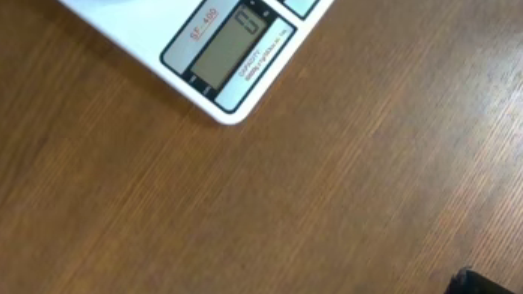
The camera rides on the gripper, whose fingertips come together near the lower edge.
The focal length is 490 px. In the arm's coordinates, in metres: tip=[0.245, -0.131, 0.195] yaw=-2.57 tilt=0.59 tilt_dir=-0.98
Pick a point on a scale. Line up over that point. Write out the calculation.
Scale: at (209, 2)
Where the gripper would land: (226, 219)
Gap right in the image ≈ -0.011 m
Gap up in the image ≈ 0.129 m
Image right, in the arm's axes = (cos(yaw), sin(yaw)) = (cos(-2.57), sin(-2.57)) = (-0.841, -0.541)
Image up, in the arm's axes = (-sin(yaw), cos(yaw)) = (0.541, -0.841)
Move = gap right × image right + gap up × image up = -0.011 × (-0.841, -0.541) + 0.129 × (0.541, -0.841) = (0.079, -0.103) m
Goal = tip + move = (0.245, -0.131) + (0.079, -0.103) = (0.324, -0.234) m
Distance to move = √(0.079² + (-0.103)²) = 0.130 m
Lined up before the move (within 0.02 m)? 0.130 ≥ 0.02, so no
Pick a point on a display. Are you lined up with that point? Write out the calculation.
Display: at (239, 35)
Where the gripper would land: (226, 219)
Gap right in the image ≈ 0.007 m
Gap up in the image ≈ 0.110 m
Image right, in the arm's axes = (cos(yaw), sin(yaw)) = (cos(-2.57), sin(-2.57)) = (-0.841, -0.541)
Image up, in the arm's axes = (-sin(yaw), cos(yaw)) = (0.541, -0.841)
Move = gap right × image right + gap up × image up = 0.007 × (-0.841, -0.541) + 0.110 × (0.541, -0.841) = (0.054, -0.096) m
Goal = tip + move = (0.245, -0.131) + (0.054, -0.096) = (0.299, -0.227) m
Distance to move = √(0.054² + (-0.096)²) = 0.110 m
Lined up (within 0.02 m)? 0.110 ≥ 0.02, so no
